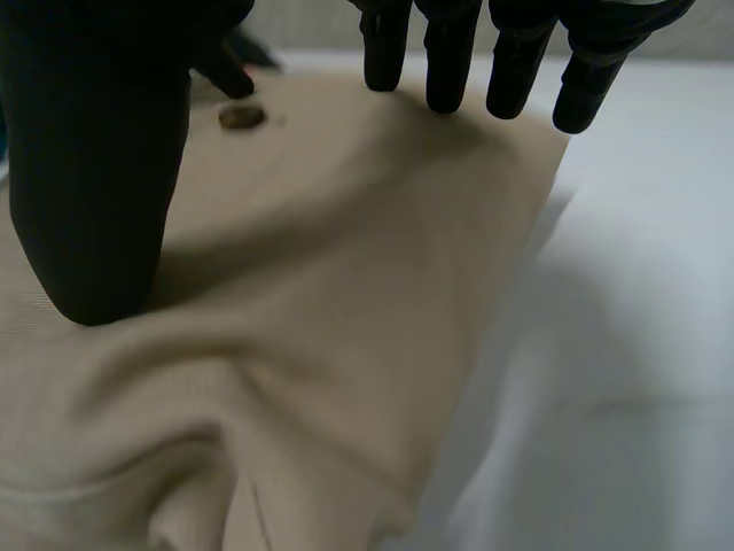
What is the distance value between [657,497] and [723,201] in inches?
7.60

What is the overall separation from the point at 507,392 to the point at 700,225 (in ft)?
0.50

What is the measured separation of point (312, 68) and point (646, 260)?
58.2 centimetres

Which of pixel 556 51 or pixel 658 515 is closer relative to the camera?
pixel 658 515

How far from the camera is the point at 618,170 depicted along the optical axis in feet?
0.93

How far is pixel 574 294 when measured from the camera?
19.5 centimetres

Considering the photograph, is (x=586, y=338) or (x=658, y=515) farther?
(x=586, y=338)

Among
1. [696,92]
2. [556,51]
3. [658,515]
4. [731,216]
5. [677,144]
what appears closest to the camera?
[658,515]

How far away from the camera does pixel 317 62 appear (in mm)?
703

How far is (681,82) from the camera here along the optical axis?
0.43 m

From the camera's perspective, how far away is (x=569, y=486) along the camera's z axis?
129mm

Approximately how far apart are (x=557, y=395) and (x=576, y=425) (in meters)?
0.01

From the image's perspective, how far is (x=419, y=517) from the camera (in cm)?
12.8

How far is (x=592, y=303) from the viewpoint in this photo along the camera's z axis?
0.19m

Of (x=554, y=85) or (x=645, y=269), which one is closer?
(x=645, y=269)

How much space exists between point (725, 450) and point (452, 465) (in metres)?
0.08

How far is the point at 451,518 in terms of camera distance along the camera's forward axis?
126mm

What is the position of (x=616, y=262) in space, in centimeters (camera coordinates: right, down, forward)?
(11.8, -0.4, 20.9)

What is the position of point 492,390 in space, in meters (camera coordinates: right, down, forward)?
(0.046, 0.042, 0.159)

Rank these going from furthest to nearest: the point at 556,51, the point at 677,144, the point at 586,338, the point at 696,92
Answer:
the point at 556,51 → the point at 696,92 → the point at 677,144 → the point at 586,338

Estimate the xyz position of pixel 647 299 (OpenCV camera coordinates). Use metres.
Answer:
(0.119, 0.011, 0.187)

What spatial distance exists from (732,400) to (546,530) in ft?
0.26

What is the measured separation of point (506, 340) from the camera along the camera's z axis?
17.7 cm
